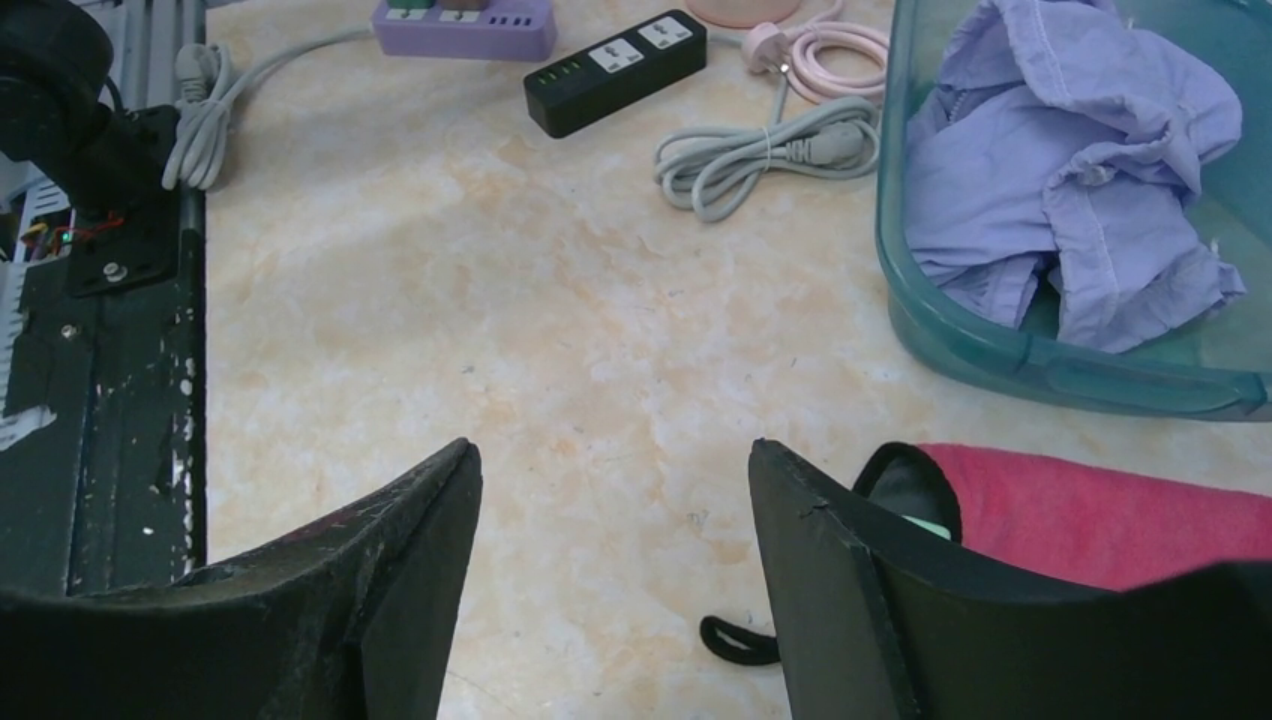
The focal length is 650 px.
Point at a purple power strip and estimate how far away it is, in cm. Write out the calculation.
Location: (510, 30)
Endpoints: (375, 30), (555, 30)
Apparent span = 555 − 375 = 180 px
True span ≈ 16.4 cm
Distance = focal length × true span ÷ apparent span = 650 × 16.4 ÷ 180 = 59.2 cm
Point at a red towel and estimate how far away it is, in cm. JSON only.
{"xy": [1106, 528], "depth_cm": 32.8}
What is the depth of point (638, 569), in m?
0.346
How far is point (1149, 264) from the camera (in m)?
0.357
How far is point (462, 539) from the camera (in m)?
0.132
